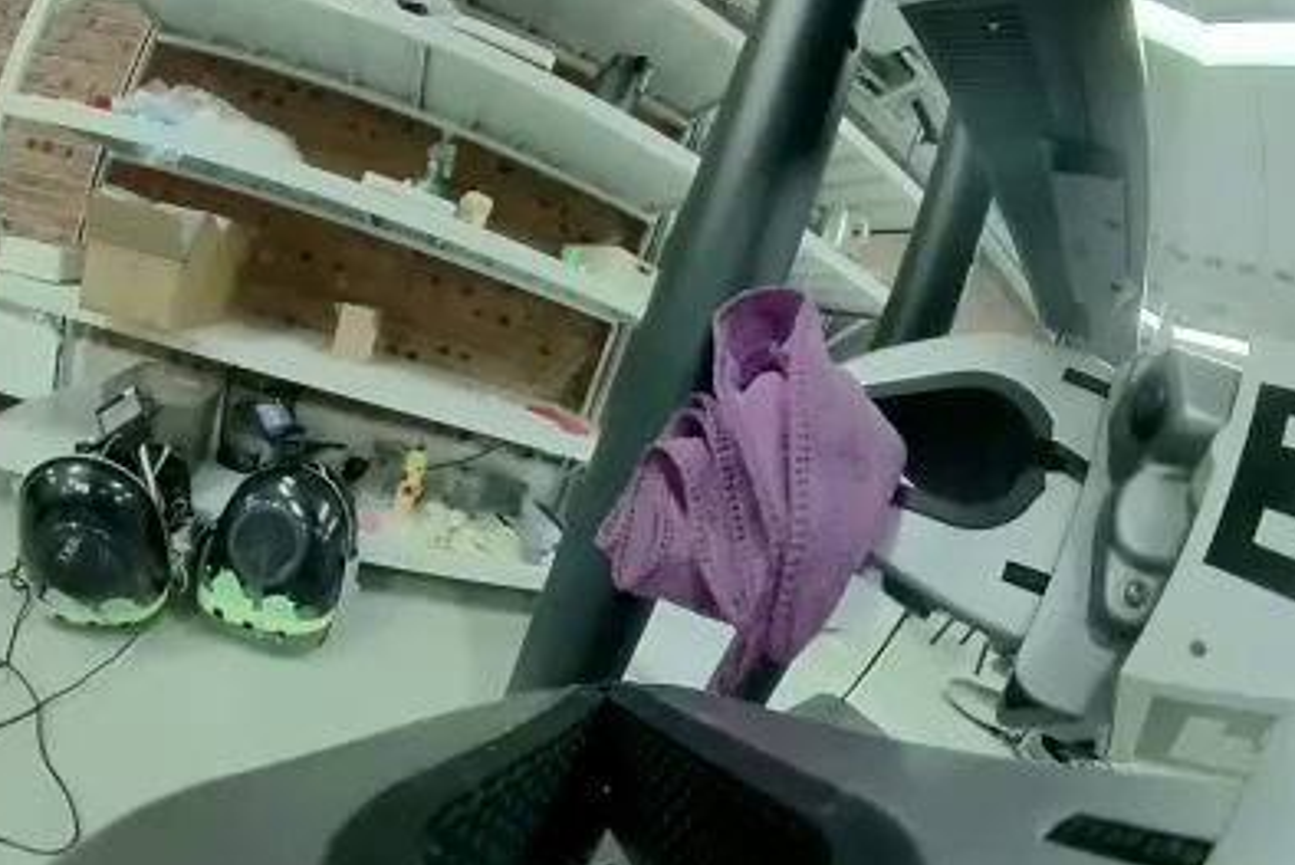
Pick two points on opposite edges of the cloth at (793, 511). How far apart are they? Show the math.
Physical size: about 6.4 cm
Edge pixels: (659, 438), (873, 555)
Size in pixels = sqrt((873 - 659)^2 + (555 - 438)^2) = 244 px
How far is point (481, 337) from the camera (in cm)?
182.4
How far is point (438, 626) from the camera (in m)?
1.310
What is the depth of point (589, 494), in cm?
20.0
